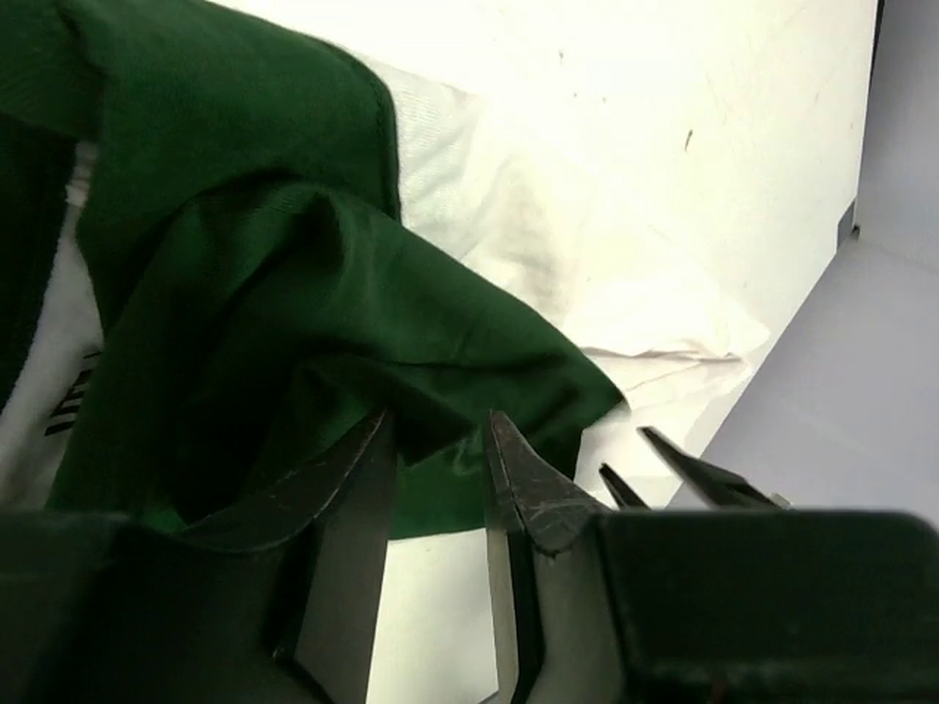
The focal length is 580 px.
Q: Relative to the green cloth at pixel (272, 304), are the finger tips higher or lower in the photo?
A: lower
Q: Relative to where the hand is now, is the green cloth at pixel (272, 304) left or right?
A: left
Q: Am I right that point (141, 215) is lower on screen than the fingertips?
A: no
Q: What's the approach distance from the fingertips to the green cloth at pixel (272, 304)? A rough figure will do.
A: 0.01 m
